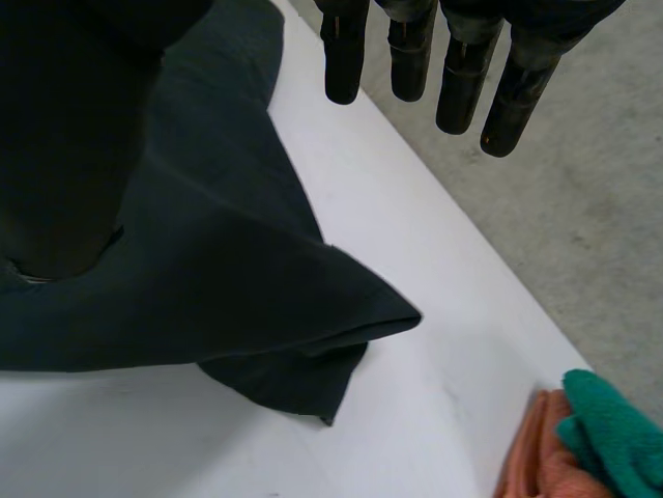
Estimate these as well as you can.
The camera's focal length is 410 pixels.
Tell me how far into the scene the surface at x=399, y=102 sits, measured from the camera. I need it in centimeters. Reply in plain English.
Close to 72.1 cm.
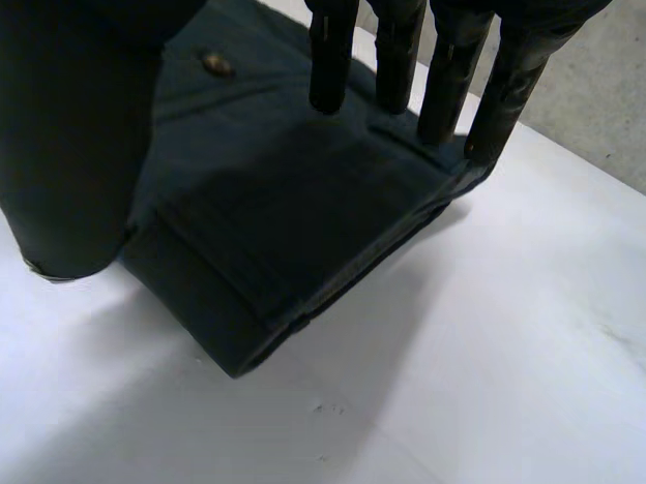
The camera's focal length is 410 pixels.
Tell me how far into the scene the surface at x=137, y=357 sits, measured from the camera. I need it in centimeters. Reply in plain English.
Close to 13.0 cm.
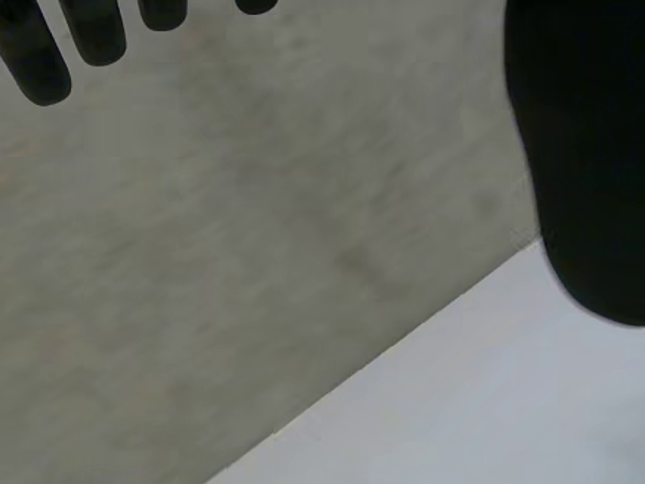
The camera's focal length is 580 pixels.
Tell me how far into the scene the surface at x=12, y=270 sits, measured from the camera. I need it in centimeters. Reply in plain English.
Close to 57.5 cm.
